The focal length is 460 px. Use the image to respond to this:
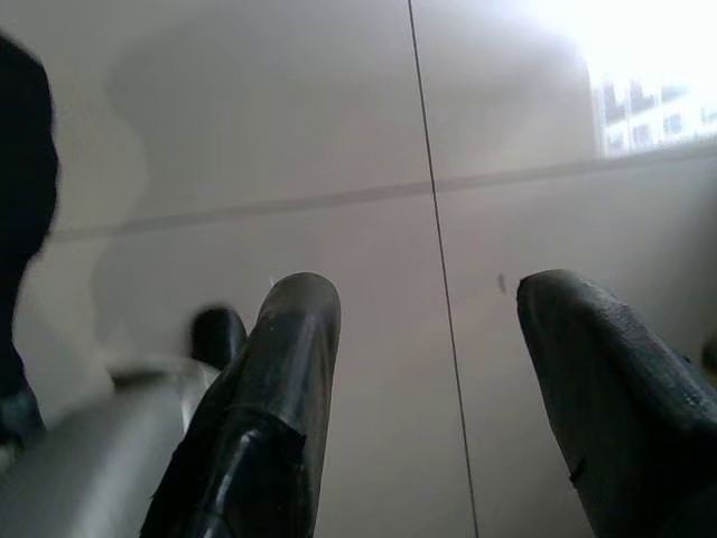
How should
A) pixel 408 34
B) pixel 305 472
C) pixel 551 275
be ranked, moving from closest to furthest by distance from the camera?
1. pixel 305 472
2. pixel 551 275
3. pixel 408 34

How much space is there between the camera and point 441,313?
0.645 m

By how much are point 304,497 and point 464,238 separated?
2.028ft

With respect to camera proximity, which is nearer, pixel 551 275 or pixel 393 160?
pixel 551 275

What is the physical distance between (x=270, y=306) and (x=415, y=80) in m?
0.566

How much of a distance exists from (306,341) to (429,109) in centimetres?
57.3

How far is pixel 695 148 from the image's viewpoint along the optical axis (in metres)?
0.762

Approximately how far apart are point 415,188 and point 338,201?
10.6 centimetres

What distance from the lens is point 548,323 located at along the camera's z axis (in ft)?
0.277

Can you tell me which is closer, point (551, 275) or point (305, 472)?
point (305, 472)

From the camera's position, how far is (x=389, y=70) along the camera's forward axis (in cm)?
57.0

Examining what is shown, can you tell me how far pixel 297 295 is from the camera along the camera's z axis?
0.080 meters

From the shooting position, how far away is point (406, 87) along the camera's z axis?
57.5 centimetres

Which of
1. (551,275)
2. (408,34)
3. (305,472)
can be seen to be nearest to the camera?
(305,472)

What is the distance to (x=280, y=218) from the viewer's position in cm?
57.0

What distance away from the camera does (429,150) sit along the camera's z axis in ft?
1.963

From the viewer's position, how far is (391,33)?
1.846 ft

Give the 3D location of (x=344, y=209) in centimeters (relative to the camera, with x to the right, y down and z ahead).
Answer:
(-2.2, -7.5, 58.6)

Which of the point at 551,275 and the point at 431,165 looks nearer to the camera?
the point at 551,275

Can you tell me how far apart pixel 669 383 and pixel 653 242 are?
34.68 inches

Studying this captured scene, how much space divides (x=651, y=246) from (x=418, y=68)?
54.6 cm

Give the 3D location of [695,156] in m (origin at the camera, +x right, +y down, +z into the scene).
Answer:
(0.591, -0.193, 0.768)

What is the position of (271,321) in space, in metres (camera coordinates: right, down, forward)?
(-0.015, 0.009, 0.072)
